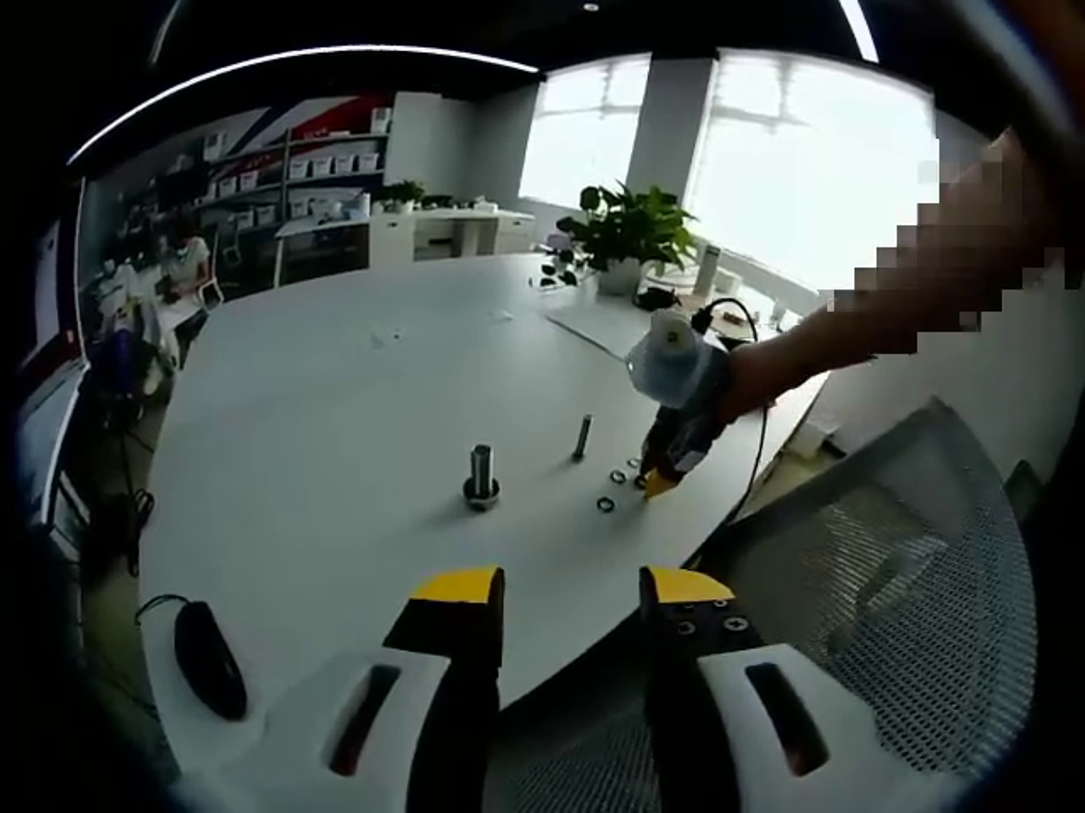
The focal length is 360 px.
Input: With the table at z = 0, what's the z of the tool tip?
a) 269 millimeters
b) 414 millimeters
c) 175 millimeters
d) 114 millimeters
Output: c)
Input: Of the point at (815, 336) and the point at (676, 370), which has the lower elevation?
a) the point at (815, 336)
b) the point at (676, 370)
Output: b)
